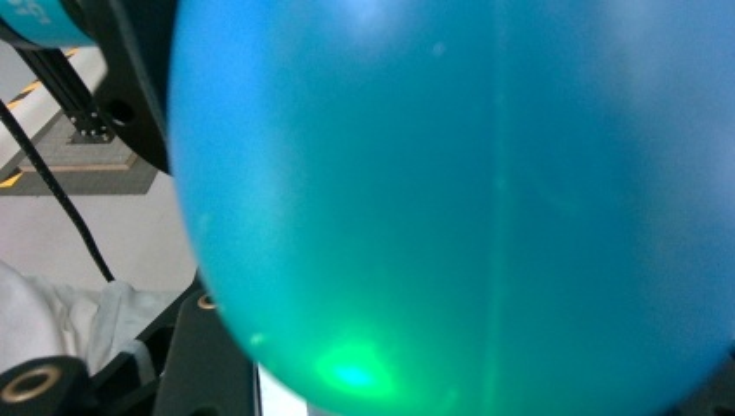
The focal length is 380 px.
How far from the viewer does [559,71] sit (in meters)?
0.05

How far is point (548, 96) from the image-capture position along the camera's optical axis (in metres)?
0.05

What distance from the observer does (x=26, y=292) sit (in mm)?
305

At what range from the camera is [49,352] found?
1.025ft

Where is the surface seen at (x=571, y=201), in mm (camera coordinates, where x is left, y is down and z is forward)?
(-28, -1, 52)

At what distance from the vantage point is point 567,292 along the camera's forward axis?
56 millimetres

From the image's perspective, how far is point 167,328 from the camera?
3.15 inches

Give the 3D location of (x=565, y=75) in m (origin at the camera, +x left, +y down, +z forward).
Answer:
(-0.025, -0.017, 0.047)

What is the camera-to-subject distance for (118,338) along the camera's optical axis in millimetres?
345

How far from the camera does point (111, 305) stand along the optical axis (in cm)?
37.2

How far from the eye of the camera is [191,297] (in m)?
0.08
